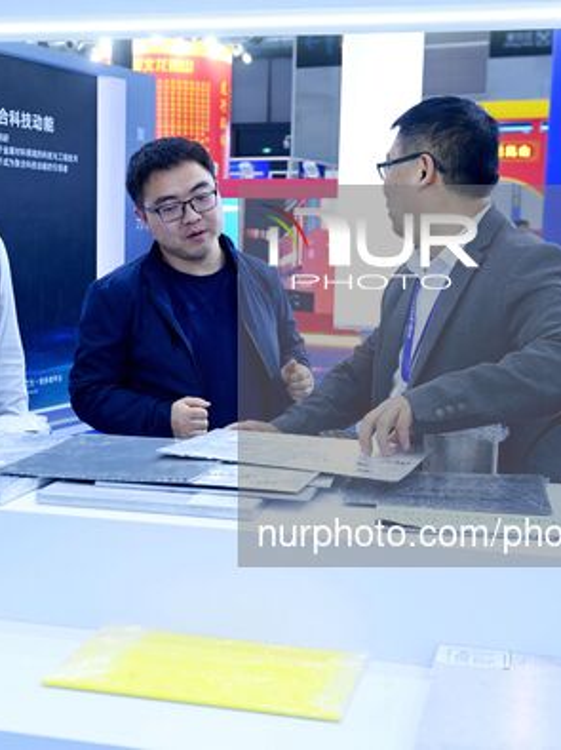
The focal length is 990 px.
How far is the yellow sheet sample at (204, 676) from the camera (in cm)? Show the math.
Opposite edges: (73, 654), (354, 688)
True span ≈ 30.4 cm
Span in pixels = √((354 - 73)² + (688 - 654)²) = 283 px
Distance from the camera = focal length × true span / span in pixels = 990 × 30.4 / 283 = 106.3 cm
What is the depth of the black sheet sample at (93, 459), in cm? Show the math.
Opposite edges: (21, 458), (211, 467)
True span ≈ 25.0 cm
Span in pixels = √((211 - 21)² + (467 - 458)²) = 190 px
Distance from the camera = focal length × true span / span in pixels = 990 × 25.0 / 190 = 130.3 cm
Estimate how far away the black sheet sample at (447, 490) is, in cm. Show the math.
Opposite edges: (344, 490), (548, 496)
True span ≈ 24.4 cm
Span in pixels = √((548 - 344)² + (496 - 490)²) = 204 px
Distance from the camera = focal length × true span / span in pixels = 990 × 24.4 / 204 = 118.4 cm
